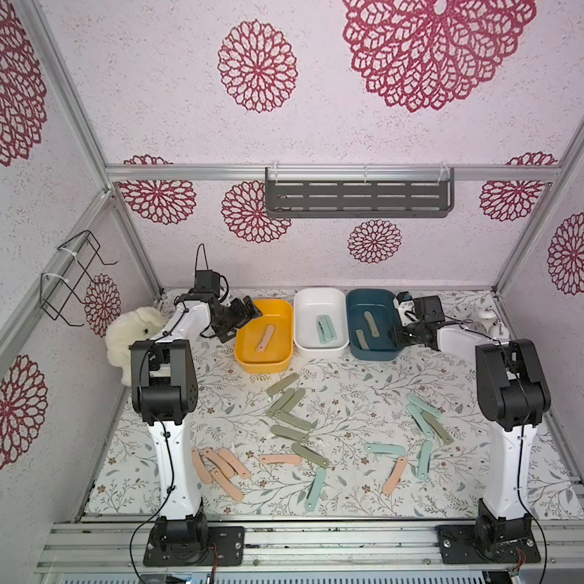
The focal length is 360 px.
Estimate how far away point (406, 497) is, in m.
0.822
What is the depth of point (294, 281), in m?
1.260
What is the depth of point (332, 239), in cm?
113.7
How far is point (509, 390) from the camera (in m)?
0.583
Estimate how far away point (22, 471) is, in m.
0.706
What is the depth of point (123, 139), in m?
0.892
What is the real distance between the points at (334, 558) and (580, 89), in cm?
115.8
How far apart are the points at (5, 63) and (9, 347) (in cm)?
51.4
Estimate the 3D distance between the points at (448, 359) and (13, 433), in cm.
104.0
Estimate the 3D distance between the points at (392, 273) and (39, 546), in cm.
117.1
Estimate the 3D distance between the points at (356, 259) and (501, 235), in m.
0.452
